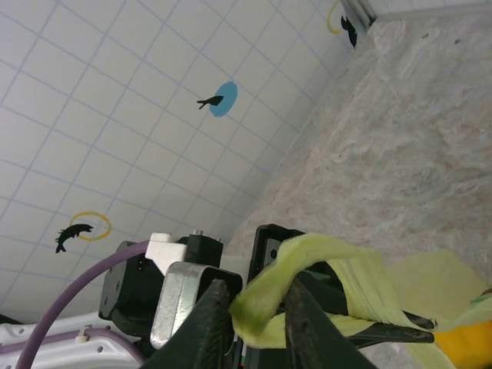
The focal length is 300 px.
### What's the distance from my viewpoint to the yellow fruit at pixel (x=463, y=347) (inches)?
approx. 12.8in

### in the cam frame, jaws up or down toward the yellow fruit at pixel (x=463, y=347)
down

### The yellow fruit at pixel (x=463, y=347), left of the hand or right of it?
right

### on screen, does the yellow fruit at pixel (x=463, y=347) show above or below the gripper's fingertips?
below

